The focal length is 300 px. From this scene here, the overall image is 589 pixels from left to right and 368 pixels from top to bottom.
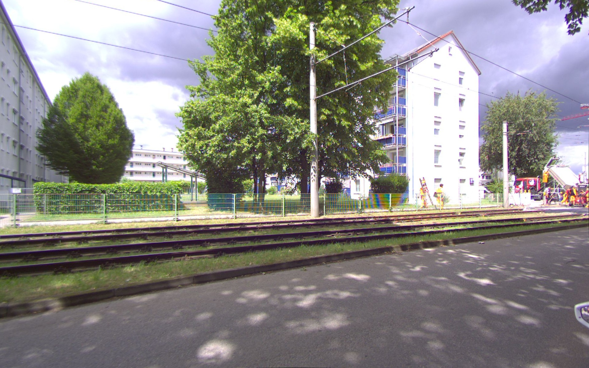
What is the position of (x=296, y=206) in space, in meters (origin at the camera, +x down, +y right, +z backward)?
(1.18, -0.01, -18.49)

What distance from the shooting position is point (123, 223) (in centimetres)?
1106

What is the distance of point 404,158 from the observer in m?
29.8

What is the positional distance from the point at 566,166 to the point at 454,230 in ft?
127

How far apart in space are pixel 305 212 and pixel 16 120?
3158 cm

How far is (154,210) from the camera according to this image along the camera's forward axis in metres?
15.7

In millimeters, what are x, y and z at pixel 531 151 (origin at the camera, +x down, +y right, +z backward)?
(-6032, 42041, -54174)

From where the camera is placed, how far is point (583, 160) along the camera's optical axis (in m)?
30.6

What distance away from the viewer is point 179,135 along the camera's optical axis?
1473cm

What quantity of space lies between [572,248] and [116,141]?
120 feet

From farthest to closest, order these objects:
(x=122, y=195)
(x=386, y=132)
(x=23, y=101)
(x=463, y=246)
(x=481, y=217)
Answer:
(x=23, y=101) → (x=386, y=132) → (x=122, y=195) → (x=481, y=217) → (x=463, y=246)

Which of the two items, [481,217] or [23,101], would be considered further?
[23,101]

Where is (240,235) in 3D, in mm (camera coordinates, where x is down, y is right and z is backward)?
(1403, -1663, -8852)

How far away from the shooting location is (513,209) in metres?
20.3

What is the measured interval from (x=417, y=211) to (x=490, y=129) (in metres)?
52.2

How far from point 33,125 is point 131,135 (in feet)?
42.9

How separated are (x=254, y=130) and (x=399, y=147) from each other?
20.3 metres

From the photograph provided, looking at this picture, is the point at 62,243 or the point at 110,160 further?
the point at 110,160

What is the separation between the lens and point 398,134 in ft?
96.6

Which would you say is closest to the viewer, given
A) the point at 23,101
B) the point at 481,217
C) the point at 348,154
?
the point at 481,217

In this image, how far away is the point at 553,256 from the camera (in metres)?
6.53

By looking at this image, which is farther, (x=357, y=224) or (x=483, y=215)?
(x=483, y=215)

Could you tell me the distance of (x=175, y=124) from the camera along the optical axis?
17018 mm
